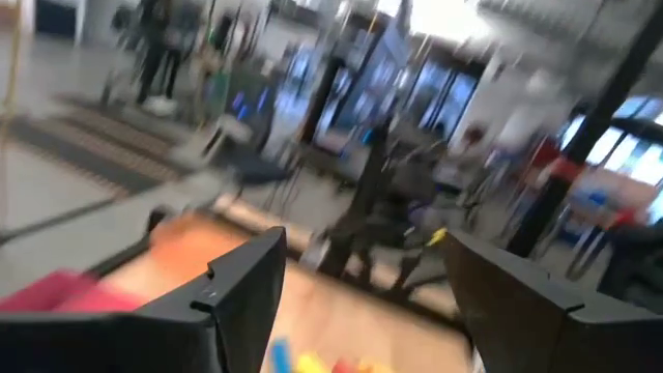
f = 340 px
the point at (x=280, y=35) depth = 14.0 ft.
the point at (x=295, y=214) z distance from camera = 10.1 ft.
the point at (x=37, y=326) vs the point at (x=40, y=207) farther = The point at (x=40, y=207).
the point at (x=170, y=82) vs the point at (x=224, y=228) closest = The point at (x=224, y=228).
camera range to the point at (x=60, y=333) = 0.1 ft.
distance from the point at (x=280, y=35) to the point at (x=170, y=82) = 5.0 ft.
